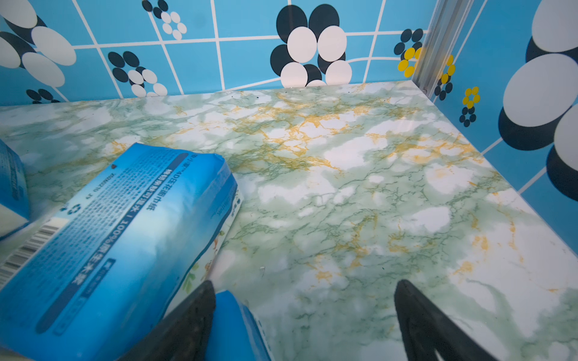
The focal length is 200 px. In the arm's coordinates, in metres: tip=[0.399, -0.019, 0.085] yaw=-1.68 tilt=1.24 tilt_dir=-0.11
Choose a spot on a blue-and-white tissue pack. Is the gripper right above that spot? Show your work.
Blue-and-white tissue pack: at (117, 258)
Spot straight below the gripper: (301, 326)
Offset right in the image ≈ -0.100 m
Offset up in the image ≈ 0.016 m
Image right, in the arm's axes = (cos(yaw), sin(yaw)) = (cos(-1.68), sin(-1.68)) = (-0.109, -0.994)
Image up, in the arm's axes = (-sin(yaw), cos(yaw)) = (0.994, -0.109)
Move = offset right · image right + offset up · image up = -0.100 · (-0.109, -0.994) + 0.016 · (0.994, -0.109) = (0.027, 0.098) m
Target = tip + move = (0.399, -0.019) + (0.027, 0.098) = (0.426, 0.079) m
Distance to move = √(0.027² + 0.098²) = 0.102 m
Lined up (within 0.02 m)? 0.102 ≥ 0.02, so no
